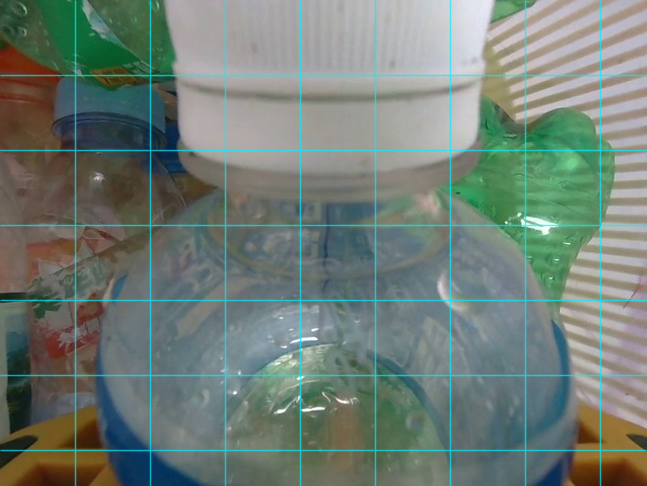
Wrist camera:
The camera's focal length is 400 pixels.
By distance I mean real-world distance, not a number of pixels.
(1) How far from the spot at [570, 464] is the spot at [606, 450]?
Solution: 6 mm.
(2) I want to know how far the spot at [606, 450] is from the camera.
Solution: 58 mm.
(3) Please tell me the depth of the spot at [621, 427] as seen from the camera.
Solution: 64 mm.
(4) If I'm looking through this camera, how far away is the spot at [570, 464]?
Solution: 58 mm.
